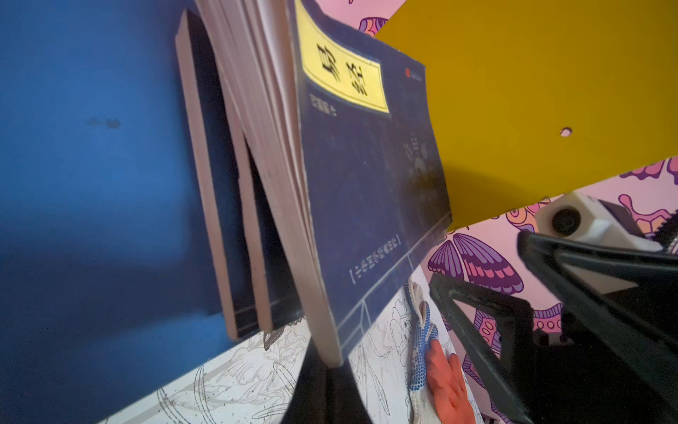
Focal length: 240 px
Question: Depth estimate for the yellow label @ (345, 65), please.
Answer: approx. 11.9 centimeters

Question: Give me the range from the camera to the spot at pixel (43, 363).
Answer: approx. 6.4 centimeters

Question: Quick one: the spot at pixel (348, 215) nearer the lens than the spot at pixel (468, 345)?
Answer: yes

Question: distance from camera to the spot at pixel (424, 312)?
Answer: approx. 44.1 centimeters

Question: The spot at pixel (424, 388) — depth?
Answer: approx. 37.4 centimeters

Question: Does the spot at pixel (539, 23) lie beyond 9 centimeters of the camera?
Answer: yes

